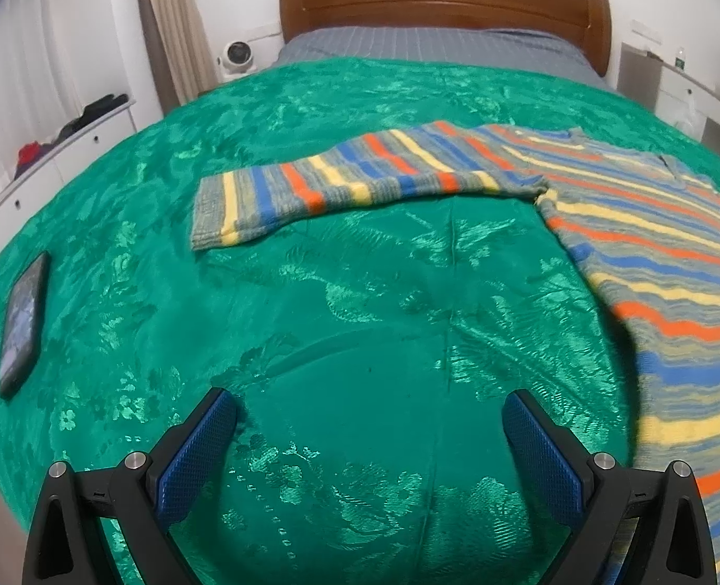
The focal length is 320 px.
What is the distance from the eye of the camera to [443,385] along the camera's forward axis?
0.11m

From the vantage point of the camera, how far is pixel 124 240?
0.659ft

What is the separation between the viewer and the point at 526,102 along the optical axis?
0.41m

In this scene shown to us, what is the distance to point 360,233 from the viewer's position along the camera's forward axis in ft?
0.57

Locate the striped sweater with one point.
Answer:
(648, 245)

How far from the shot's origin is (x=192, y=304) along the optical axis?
147 millimetres

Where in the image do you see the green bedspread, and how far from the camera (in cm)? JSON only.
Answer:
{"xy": [351, 318], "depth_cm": 13.4}

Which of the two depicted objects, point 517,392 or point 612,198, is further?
point 612,198

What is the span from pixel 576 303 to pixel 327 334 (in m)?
0.12

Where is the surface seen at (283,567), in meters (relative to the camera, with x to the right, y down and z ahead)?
(-0.024, 0.083, 0.069)

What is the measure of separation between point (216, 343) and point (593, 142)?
0.43 m

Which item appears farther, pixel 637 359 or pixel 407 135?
pixel 407 135

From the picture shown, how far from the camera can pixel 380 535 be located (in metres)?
0.07

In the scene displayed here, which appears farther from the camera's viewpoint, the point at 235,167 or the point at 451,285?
the point at 235,167

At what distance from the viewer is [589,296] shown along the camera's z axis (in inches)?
5.12

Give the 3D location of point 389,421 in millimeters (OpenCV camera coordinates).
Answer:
(10, 43, 101)

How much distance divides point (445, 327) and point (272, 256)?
0.10 metres

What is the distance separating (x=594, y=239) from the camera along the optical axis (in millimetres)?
158

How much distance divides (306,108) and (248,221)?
0.28m
